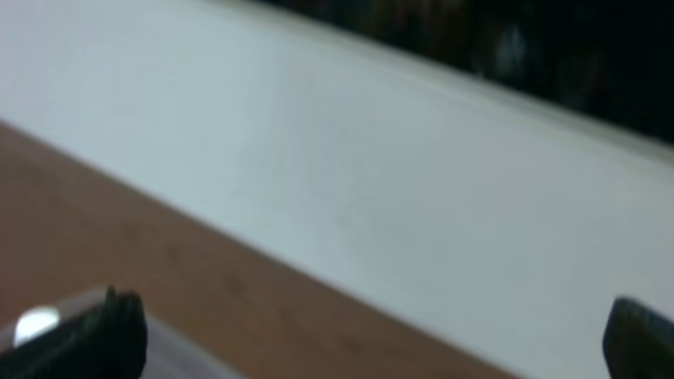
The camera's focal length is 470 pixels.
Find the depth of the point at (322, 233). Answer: About 29.4 inches
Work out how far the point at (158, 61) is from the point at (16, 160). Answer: About 12.6 inches
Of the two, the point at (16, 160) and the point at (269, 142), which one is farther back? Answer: The point at (16, 160)
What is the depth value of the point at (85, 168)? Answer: About 35.3 inches
